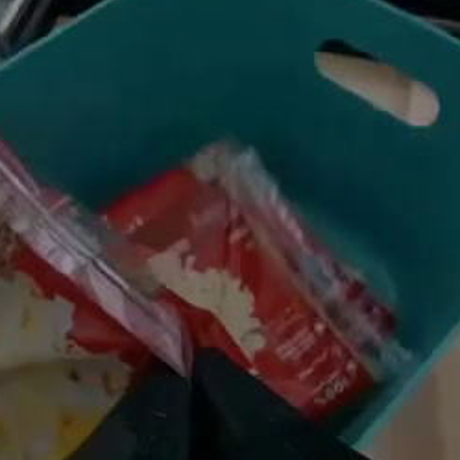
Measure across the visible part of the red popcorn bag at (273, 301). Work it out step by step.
Real size: about 11.0 cm
Edge pixels: (163, 174), (355, 396)
Apparent size = sqrt((355 - 163)^2 + (396 - 174)^2) = 294 px
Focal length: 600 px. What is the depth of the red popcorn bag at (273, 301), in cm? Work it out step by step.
Distance = focal length * real size / apparent size = 600 * 11.0 / 294 = 22.4 cm
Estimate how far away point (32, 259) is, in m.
0.105
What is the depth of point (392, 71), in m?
0.382
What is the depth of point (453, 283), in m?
0.252
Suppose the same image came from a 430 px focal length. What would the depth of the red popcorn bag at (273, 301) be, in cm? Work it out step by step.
Distance = focal length * real size / apparent size = 430 * 11.0 / 294 = 16.1 cm
